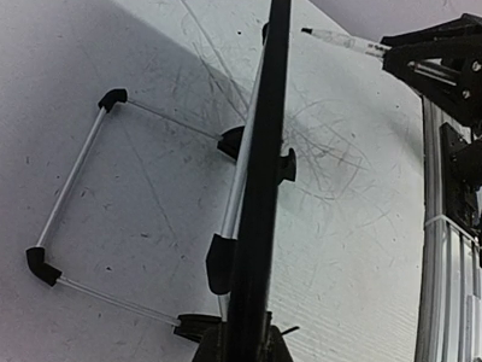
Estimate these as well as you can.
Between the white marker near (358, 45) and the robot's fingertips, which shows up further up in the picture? the white marker near (358, 45)
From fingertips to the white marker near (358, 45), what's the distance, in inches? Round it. 8
